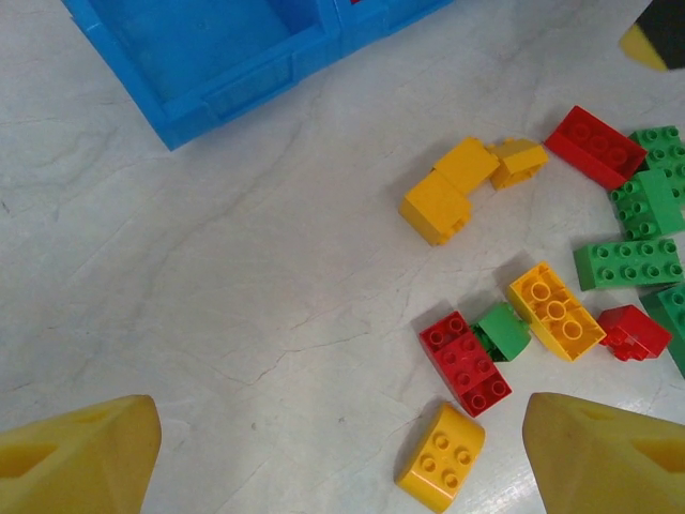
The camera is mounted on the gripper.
<question>For alignment with the yellow brick at (434, 475), would you move the gripper left or right?</question>
<answer>right</answer>
<question>The red lego at (583, 139): how far in front of the fingers, along the direction the hand points (mm)?</question>
<answer>257</answer>
<question>How far to go forward till I'm level with the yellow brick at (434, 475) (mm)?</question>
<answer>106</answer>
<question>How far is the red lego at (583, 139) laterally from where the fingertips are (mm)? Positive means right.</question>
<answer>+189</answer>
<question>How should the TCP move vertically in its camera image, up or down, to point straight at the yellow brick at (434, 475)?</question>
<answer>down</answer>
<question>Distance between end-effector fingertips and the green brick at (632, 262) (mm)?</question>
<answer>293</answer>
